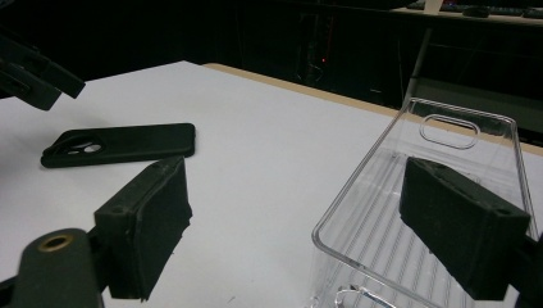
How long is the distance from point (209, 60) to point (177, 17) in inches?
13.10

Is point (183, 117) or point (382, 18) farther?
point (382, 18)

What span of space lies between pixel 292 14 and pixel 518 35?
1.047 metres

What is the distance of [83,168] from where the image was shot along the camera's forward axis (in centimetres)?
30.5

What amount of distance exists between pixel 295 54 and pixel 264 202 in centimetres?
155.9

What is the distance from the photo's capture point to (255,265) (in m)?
0.210

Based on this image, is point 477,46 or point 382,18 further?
point 477,46

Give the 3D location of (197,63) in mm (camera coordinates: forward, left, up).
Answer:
(1646, 432, 532)

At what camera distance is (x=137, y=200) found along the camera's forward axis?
65mm

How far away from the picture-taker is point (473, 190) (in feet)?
0.244

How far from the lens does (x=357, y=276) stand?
0.125 meters

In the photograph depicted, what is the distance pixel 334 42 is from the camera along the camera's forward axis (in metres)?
2.031

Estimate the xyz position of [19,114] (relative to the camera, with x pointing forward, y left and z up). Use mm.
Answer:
(411, 373, 57)

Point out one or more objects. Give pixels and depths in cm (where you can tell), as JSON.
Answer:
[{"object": "black phone case", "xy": [121, 144], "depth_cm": 33.1}, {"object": "long clear plastic package", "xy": [378, 227]}]

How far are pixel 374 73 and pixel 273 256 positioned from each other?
1982mm

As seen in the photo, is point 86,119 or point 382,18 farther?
point 382,18

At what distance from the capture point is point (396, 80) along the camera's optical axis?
6.143 ft

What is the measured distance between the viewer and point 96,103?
18.07 inches
